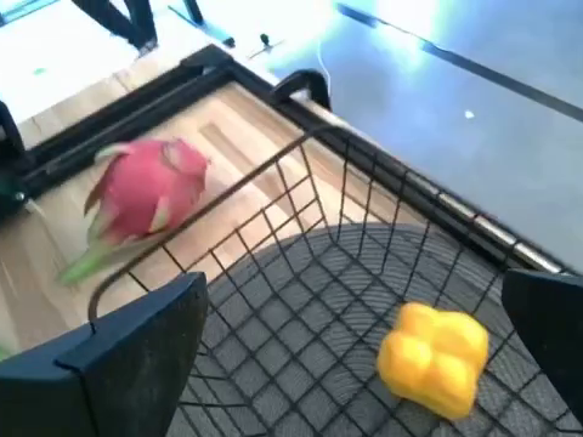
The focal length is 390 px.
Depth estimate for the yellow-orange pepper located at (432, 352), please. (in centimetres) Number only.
25.3
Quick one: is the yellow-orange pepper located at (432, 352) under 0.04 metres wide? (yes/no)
no
